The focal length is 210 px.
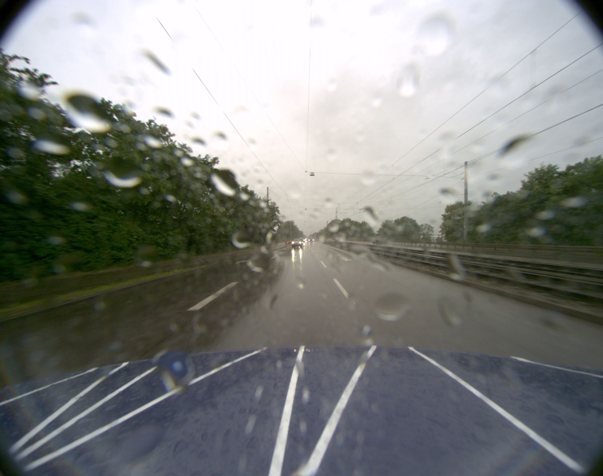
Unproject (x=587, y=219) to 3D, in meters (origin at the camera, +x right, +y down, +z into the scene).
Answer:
(24.27, -1.74, 18.03)

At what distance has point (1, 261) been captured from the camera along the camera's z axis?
734cm

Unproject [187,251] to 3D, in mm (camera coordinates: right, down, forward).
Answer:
(-9743, 979, 17928)

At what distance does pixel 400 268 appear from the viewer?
10.1 meters

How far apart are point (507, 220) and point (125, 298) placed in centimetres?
3416

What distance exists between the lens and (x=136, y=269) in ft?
37.7

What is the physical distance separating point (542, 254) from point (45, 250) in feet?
102

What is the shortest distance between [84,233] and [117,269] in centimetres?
245

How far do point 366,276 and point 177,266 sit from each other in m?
10.8

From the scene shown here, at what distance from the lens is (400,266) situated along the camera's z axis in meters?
10.2

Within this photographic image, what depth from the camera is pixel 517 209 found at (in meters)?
23.7

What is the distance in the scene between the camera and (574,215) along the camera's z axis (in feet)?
60.6

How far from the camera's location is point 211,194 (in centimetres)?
2742

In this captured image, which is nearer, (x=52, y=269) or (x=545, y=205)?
(x=52, y=269)

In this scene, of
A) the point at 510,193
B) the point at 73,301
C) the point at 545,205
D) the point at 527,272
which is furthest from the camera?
the point at 510,193

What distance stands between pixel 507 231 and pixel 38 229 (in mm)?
38128

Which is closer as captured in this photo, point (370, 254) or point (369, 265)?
point (369, 265)

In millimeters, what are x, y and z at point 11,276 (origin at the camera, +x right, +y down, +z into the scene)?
(-10424, 1286, 7573)

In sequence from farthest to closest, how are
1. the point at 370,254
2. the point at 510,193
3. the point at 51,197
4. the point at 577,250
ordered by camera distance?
the point at 510,193 > the point at 577,250 > the point at 370,254 > the point at 51,197

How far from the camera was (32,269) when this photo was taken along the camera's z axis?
26.3ft

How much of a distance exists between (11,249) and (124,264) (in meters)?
4.08

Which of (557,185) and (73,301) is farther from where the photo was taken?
(557,185)

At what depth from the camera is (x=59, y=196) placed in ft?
29.3
